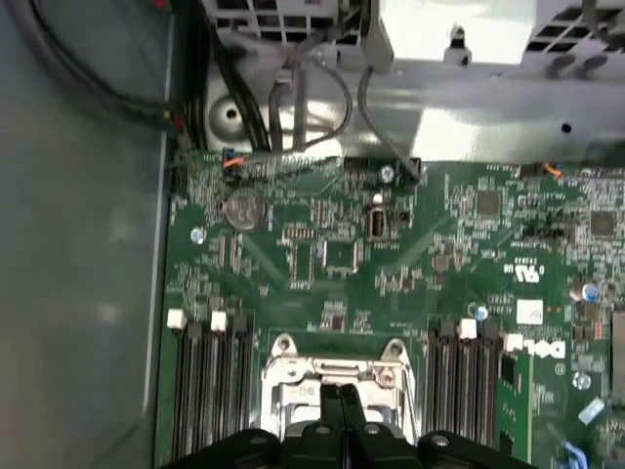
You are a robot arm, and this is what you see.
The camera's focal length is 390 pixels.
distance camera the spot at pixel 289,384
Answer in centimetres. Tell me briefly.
18.8 cm from the camera.

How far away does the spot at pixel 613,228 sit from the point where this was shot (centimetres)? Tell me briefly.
Maybe 19.4 cm.

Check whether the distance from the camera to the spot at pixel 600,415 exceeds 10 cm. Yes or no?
Yes

